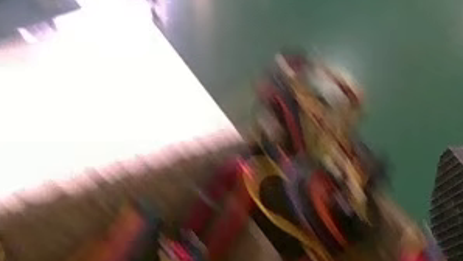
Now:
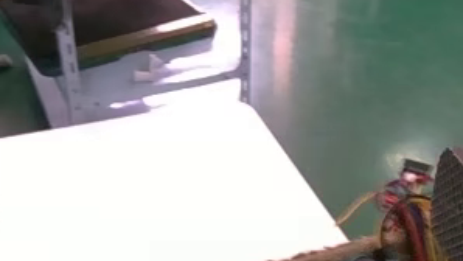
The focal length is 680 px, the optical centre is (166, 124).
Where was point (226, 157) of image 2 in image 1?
[127, 75]
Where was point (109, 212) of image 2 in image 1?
[6, 138]
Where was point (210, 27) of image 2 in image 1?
out of view
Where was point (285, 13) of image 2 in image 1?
out of view
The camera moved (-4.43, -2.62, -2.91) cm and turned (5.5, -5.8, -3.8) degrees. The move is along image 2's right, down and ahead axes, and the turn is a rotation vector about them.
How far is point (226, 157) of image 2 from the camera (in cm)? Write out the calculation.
Match in image 1: (127, 75)
Lens distortion: small
Without the rotation = (127, 75) rotated by (-5.5, 5.8, 3.8) degrees = (197, 140)
Parallax in x = 197 - 226 = -29 px
Pixels from centre = 197 - 166 = 31 px
Depth = (focal length · move right - pixels from centre · move ahead) / parallax = (680 · (-4.43) - 31 · (-2.91)) / (-29) = (-3012.4 - (-90.21)) / (-29) = -2922.19 / (-29) = 100.8 cm
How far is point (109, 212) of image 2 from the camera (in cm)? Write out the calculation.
Match in image 1: (6, 138)
Lens distortion: small
Without the rotation = (6, 138) rotated by (-5.5, 5.8, 3.8) degrees = (74, 194)
Parallax in x = 74 - 109 = -35 px
Pixels from centre = 74 - 166 = -92 px
Depth = (focal length · move right - pixels from centre · move ahead) / parallax = (680 · (-4.43) - (-92) · (-2.91)) / (-35) = (-3012.4 - 267.72) / (-35) = -3280.12 / (-35) = 93.7 cm
